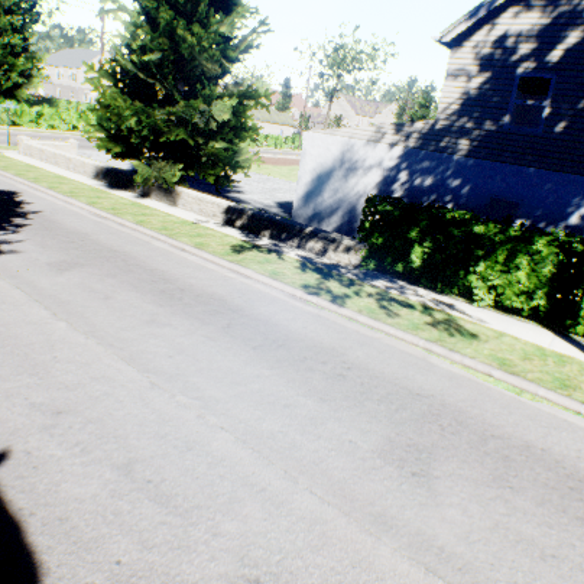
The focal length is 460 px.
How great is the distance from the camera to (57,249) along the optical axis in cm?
1101

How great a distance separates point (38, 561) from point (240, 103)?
53.1 ft

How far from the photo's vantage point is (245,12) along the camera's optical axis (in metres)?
15.0

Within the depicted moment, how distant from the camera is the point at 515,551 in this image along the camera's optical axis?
4.83 metres

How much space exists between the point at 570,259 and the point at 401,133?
7015 mm

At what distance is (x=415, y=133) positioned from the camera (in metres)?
14.4

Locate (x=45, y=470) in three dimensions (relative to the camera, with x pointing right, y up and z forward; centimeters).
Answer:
(-243, -171, 493)

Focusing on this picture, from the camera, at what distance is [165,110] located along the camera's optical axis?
51.4ft

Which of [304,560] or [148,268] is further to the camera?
[148,268]

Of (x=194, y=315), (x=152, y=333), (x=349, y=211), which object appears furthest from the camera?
(x=349, y=211)

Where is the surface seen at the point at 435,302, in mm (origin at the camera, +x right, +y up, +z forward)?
(3432, -179, 11051)

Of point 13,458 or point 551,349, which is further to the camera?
point 551,349

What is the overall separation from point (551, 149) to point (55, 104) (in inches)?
3359

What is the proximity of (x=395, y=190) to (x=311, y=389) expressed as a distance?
10.2 m

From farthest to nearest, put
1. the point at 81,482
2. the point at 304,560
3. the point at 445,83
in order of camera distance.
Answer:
the point at 445,83 → the point at 81,482 → the point at 304,560

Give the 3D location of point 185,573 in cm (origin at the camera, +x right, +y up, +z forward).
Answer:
(-86, -225, 417)

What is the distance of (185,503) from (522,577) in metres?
3.19

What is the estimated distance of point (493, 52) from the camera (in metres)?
12.5

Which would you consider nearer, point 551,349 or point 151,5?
point 551,349

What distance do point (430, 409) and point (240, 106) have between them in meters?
14.2

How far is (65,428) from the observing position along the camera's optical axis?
5.51 m

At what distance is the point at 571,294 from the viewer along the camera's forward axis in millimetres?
10240

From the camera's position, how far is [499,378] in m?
8.09
